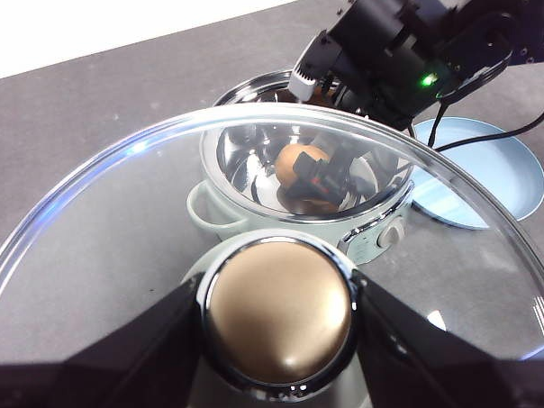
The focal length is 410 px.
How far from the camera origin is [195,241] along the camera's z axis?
20.66 inches

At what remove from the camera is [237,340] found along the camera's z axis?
0.330 feet

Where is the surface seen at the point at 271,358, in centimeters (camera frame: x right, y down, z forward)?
(0.0, 3.7, 9.8)

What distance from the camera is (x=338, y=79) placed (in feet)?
1.146

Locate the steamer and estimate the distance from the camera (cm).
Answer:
(218, 214), 40.4 cm

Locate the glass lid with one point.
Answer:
(118, 220)

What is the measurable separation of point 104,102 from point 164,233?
0.313m

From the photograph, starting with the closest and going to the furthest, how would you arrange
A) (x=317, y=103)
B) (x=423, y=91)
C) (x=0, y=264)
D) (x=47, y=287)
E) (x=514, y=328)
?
(x=0, y=264) → (x=423, y=91) → (x=317, y=103) → (x=514, y=328) → (x=47, y=287)

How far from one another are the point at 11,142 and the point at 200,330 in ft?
2.252

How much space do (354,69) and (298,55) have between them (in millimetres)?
466

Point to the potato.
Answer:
[287, 165]

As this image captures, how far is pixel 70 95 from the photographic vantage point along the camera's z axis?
725 millimetres

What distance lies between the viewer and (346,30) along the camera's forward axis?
318 mm

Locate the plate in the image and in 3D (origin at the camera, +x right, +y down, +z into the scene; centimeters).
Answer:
(493, 165), at (31.9, -5.6, 58.9)

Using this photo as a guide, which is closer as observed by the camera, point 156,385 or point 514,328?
point 156,385

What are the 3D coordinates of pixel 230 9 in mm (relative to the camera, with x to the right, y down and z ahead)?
(-88, -411, 864)

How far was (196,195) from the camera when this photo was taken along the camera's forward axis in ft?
1.381

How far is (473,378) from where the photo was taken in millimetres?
61

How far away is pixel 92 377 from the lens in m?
0.064

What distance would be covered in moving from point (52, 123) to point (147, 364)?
2.316 feet

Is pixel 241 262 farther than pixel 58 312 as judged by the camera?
No
